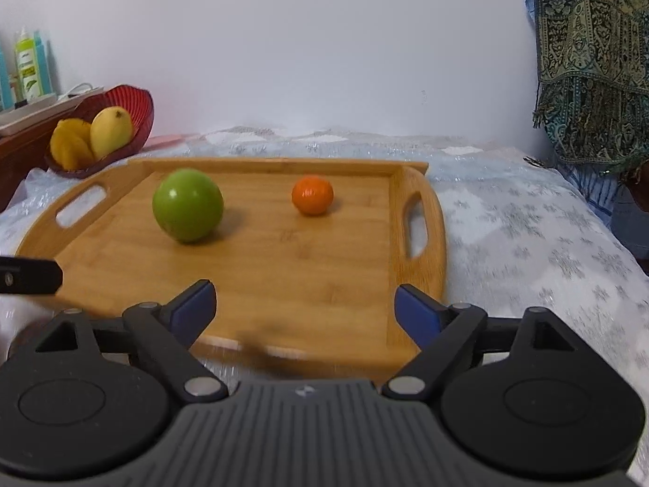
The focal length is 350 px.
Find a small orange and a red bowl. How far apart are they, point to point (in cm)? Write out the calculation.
Small orange: at (313, 195), depth ≈ 29.5 cm
Red bowl: at (141, 109), depth ≈ 53.7 cm
Difference across the image ≈ 32.7 cm
Depth difference = 53.7 - 29.5 = 24.2 cm
Total distance = sqrt(difference across the image^2 + depth difference^2) = sqrt(32.7^2 + 24.2^2) = 40.7 cm
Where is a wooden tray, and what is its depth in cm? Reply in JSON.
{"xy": [310, 277], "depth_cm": 23.8}
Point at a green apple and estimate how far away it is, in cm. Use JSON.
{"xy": [187, 205], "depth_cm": 25.7}
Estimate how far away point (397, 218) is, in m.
0.287
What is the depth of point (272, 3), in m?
0.573
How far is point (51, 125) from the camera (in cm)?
53.0
